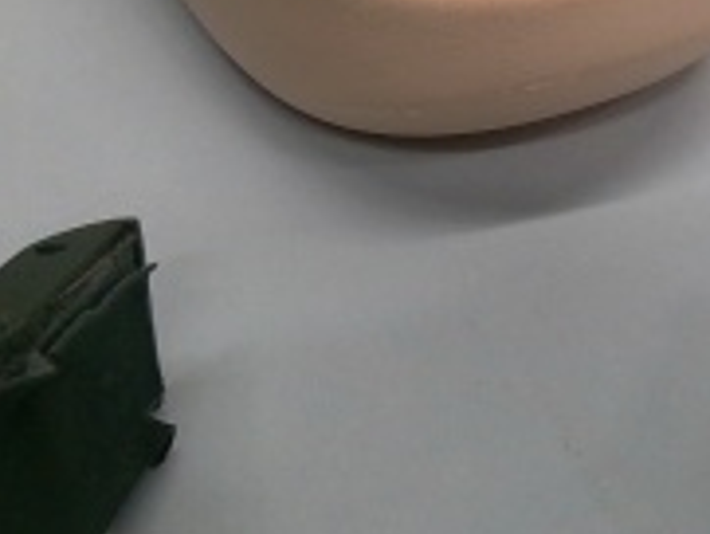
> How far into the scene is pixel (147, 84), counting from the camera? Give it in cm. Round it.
Approx. 15 cm.
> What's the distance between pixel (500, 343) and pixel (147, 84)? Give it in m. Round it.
Approx. 0.08 m.
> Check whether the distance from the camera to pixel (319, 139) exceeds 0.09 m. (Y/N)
Y.
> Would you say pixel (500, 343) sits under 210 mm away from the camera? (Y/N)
Y.
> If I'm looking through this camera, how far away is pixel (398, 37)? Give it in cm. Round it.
Approx. 11 cm.
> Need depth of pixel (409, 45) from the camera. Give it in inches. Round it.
Approx. 4 in.
